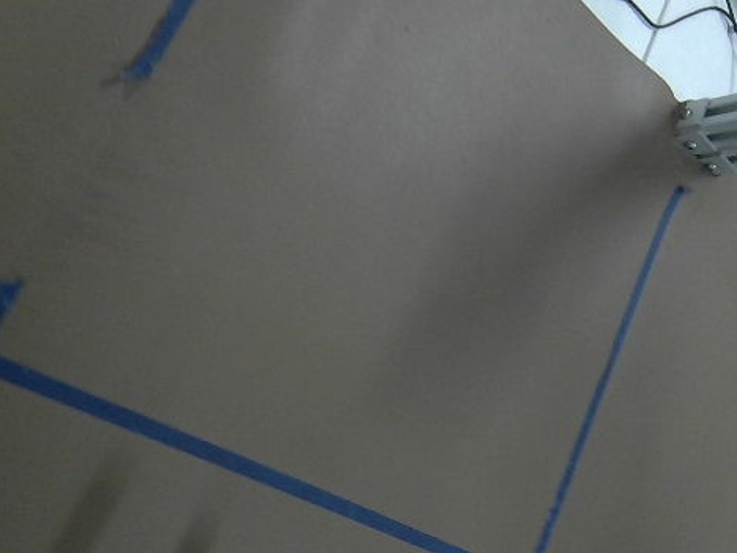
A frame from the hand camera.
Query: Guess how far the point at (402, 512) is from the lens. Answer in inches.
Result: Roughly 18 inches from the viewpoint.
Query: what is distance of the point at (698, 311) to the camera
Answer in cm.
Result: Close to 62 centimeters.
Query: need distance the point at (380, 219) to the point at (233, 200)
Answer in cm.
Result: They're about 9 centimeters apart.
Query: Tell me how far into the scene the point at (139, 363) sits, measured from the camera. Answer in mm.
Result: About 376 millimeters from the camera.
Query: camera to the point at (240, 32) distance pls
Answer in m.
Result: About 0.41 meters.
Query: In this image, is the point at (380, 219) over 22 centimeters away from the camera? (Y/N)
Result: Y
